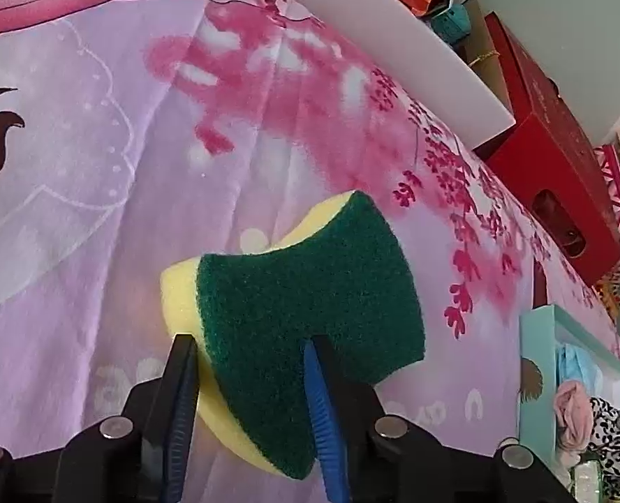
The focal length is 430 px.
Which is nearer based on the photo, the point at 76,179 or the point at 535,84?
the point at 76,179

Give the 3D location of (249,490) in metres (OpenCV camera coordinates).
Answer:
(-0.019, 0.085, 0.134)

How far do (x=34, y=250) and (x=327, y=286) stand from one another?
96 mm

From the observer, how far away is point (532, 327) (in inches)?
11.46

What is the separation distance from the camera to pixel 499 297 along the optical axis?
0.951 feet

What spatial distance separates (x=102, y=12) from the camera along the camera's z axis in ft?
0.521

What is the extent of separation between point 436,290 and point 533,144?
0.934 feet

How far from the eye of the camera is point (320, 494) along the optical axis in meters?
0.150

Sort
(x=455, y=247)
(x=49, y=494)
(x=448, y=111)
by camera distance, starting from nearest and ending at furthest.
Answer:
(x=49, y=494) < (x=455, y=247) < (x=448, y=111)

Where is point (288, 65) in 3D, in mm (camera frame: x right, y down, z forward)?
(-10, -103, 223)

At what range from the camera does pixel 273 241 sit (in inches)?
6.99

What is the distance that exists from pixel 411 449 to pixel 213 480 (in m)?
0.084

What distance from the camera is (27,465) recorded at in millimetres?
61

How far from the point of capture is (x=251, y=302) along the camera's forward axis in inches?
4.78

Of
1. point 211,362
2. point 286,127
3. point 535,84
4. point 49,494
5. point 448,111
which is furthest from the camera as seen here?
point 535,84

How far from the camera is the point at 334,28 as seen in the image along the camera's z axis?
300 mm

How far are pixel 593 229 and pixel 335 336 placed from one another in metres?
0.532

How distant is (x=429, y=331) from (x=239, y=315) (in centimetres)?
13.8

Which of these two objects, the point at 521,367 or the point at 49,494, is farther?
the point at 521,367

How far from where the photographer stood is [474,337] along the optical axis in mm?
253

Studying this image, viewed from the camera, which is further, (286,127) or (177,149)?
(286,127)

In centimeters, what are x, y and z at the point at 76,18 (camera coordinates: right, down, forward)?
(-10.0, -10.4, 14.9)
